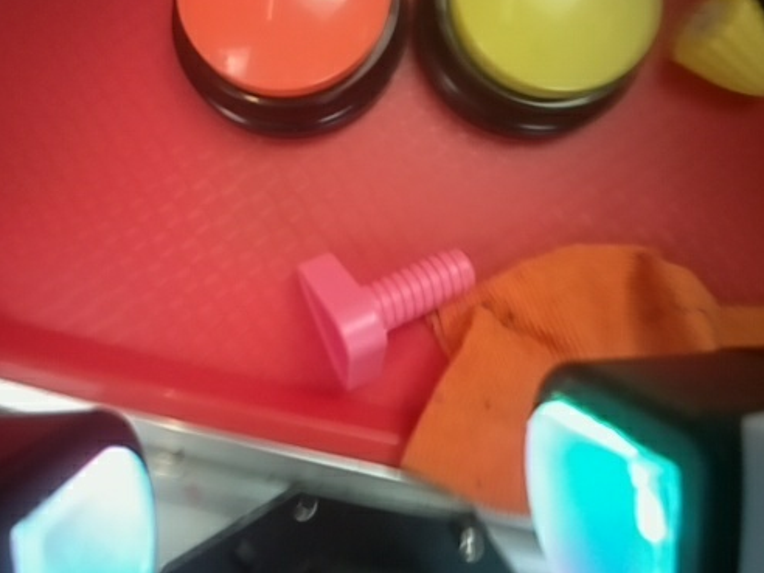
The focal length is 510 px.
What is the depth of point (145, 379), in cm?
18.6
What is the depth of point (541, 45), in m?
0.163
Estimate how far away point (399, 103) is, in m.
0.198
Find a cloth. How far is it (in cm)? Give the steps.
Pixel: (579, 303)
Edges: (402, 460), (696, 279)
Apparent span = √((696 − 402)² + (460 − 279)²) = 345 px
Actual span ≈ 12.4 cm
Distance from the camera = focal length × actual span / apparent span = 510 × 12.4 / 345 = 18.3 cm
